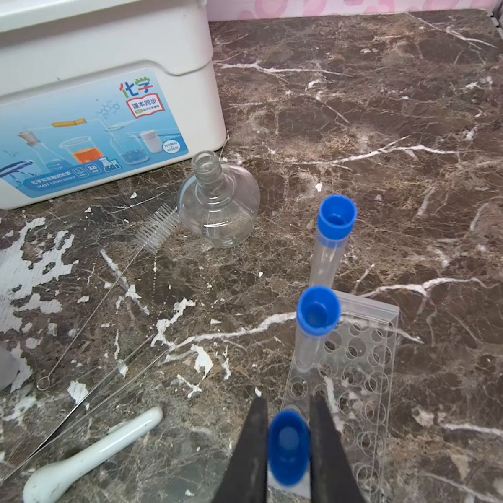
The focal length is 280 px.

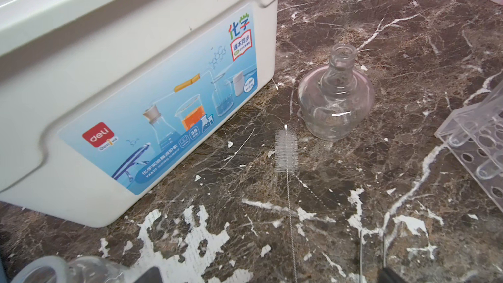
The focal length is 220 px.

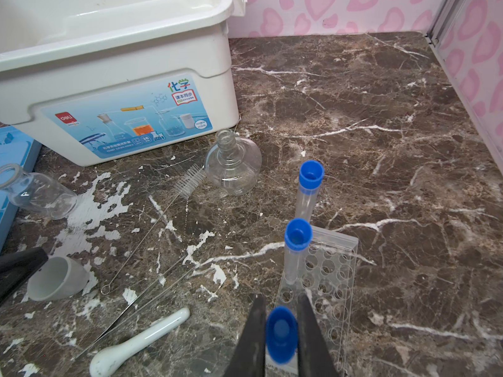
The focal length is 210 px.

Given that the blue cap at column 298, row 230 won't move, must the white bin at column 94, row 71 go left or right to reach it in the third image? Right
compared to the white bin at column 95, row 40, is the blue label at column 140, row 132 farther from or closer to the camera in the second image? Farther
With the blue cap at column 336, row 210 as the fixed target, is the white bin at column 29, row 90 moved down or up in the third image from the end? Down
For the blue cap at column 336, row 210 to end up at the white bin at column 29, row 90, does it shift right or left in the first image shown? Left
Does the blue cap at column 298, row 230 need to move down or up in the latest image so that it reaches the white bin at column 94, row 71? Up
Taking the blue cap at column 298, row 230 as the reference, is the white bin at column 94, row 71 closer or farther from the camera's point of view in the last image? Farther
